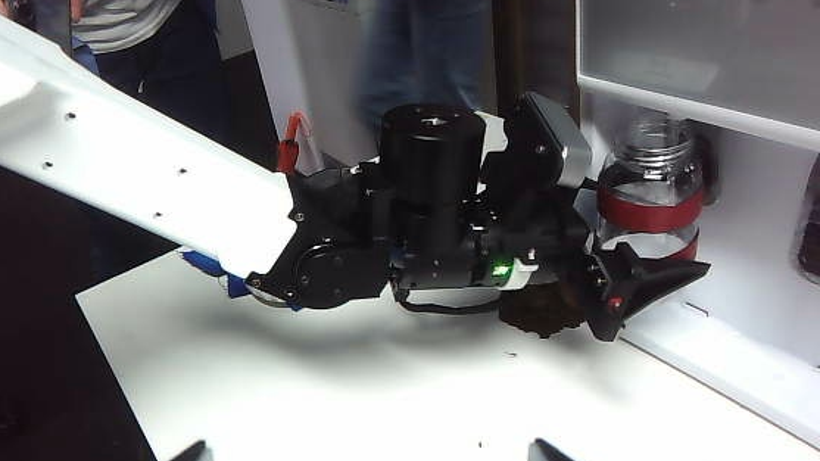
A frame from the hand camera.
Operator: how long is the thing, the bottle at [651, 193]
Robot: 4 in.
Operator: Find the depth of the bottle at [651, 193].
Robot: 17 in.
